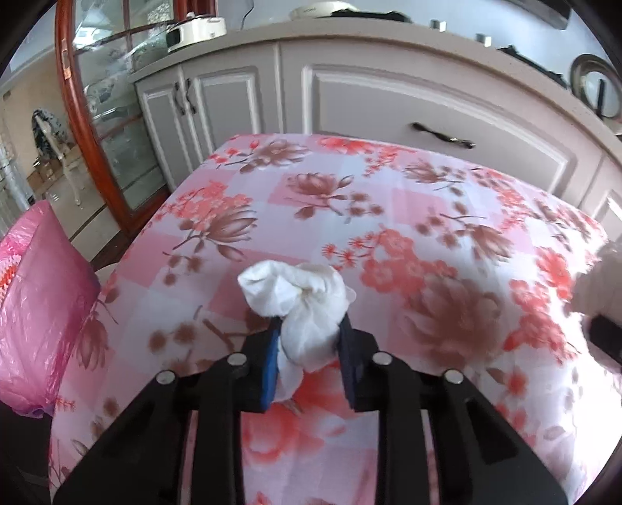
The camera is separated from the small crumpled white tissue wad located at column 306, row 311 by 11 centimetres.
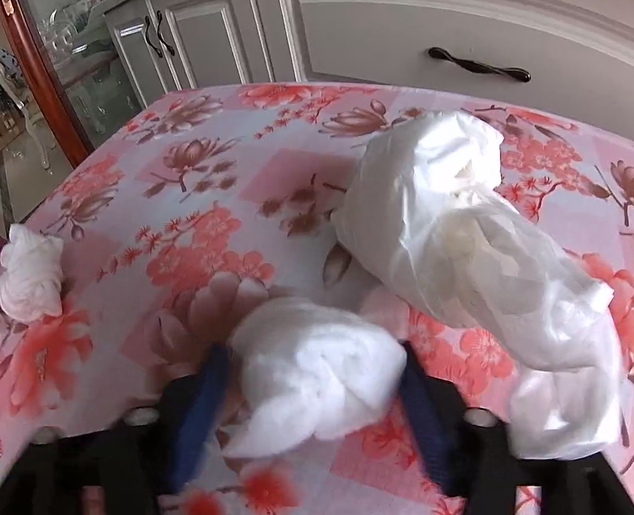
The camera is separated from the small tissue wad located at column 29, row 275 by 15 centimetres.
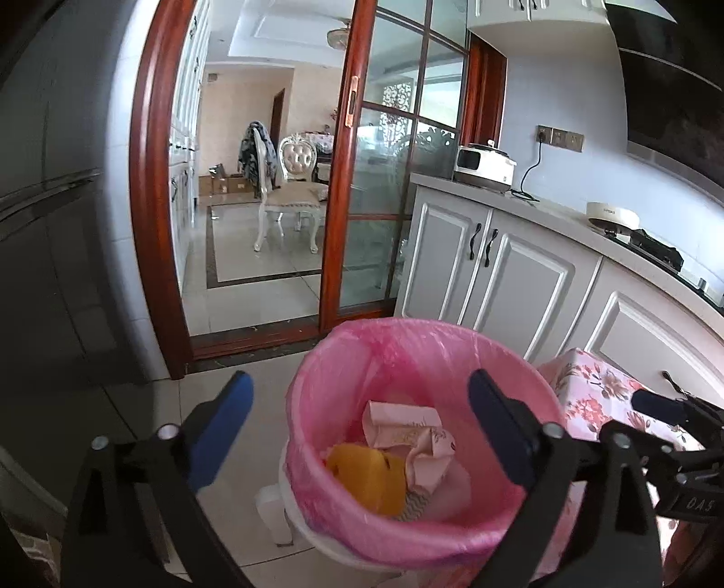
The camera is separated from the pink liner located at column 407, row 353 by 31 centimetres.
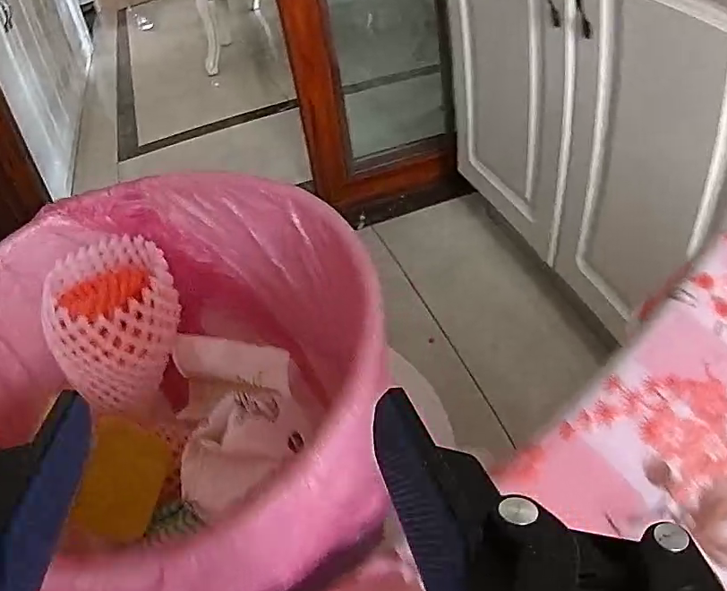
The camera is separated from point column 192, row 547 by 15 centimetres.
